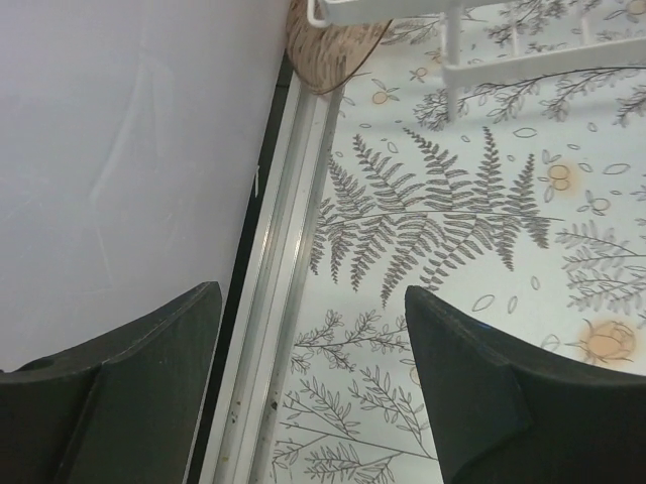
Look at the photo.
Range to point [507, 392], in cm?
7.1 centimetres.
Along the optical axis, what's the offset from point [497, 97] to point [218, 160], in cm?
3.4 centimetres.
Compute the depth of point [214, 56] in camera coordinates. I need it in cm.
22.5 centimetres.
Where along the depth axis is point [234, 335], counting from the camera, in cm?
26.4 centimetres.
